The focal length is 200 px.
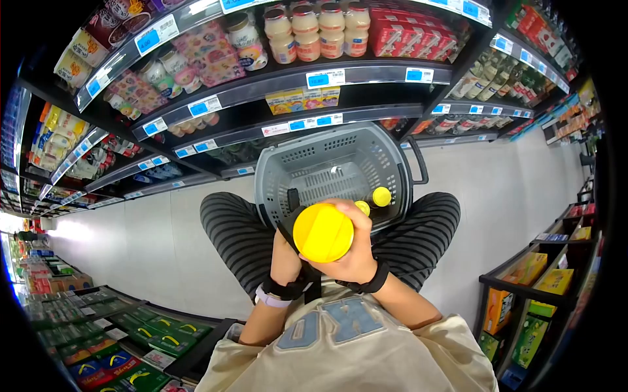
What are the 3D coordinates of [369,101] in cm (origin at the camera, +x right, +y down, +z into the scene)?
(19.3, -24.3, 52.9)

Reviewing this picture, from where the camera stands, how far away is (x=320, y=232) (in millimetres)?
212

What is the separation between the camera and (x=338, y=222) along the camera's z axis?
0.21 meters

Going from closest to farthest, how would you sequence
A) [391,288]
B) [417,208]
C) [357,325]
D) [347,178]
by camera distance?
[357,325] < [391,288] < [417,208] < [347,178]

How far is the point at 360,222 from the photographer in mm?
212

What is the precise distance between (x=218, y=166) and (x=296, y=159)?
1.644ft

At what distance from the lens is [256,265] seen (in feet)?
1.46

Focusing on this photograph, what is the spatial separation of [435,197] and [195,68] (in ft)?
2.23

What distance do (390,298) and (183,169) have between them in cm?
102.7

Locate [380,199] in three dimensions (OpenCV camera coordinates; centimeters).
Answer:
(25.3, 4.9, 62.7)

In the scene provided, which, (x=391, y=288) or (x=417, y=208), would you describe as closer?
(x=391, y=288)

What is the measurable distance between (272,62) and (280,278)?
0.41 m

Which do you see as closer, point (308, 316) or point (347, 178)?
point (308, 316)

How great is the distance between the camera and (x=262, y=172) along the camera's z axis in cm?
63.8

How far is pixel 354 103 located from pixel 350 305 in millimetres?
502

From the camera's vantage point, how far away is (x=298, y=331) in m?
0.23

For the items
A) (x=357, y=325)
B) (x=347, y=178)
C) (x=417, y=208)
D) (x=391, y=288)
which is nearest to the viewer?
(x=357, y=325)

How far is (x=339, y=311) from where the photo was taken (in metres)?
0.25

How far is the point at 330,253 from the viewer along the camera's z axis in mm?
206

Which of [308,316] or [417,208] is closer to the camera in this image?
[308,316]

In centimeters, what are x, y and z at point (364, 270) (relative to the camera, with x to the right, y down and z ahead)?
(8.2, 11.5, 24.3)

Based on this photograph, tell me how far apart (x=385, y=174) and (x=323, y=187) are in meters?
0.33

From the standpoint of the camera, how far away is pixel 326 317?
244 mm
